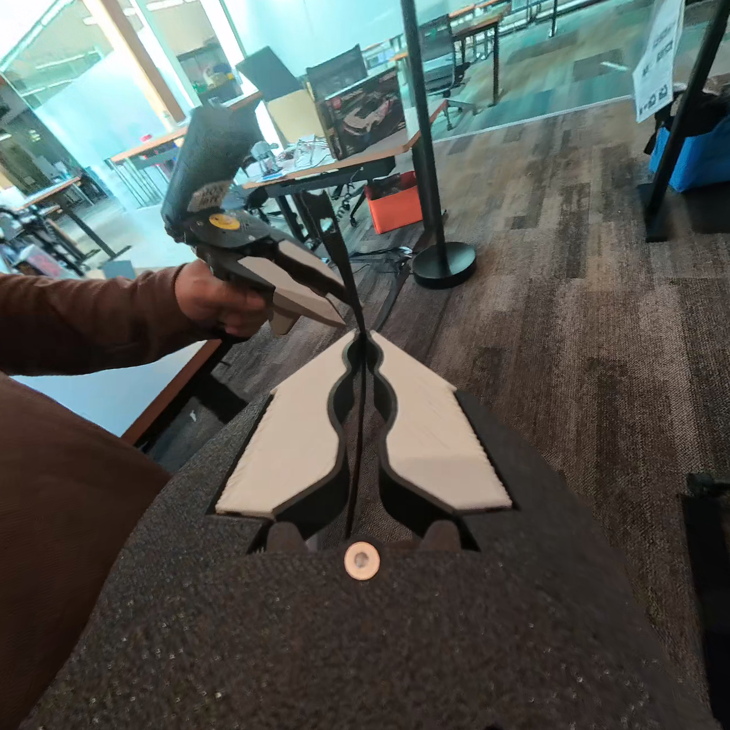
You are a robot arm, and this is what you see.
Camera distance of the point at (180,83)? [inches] 155.8
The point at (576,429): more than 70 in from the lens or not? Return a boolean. false
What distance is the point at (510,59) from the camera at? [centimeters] 482.0
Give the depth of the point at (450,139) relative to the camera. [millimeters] 3347
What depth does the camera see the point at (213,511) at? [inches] 2.5
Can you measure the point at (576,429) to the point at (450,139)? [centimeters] 353.2
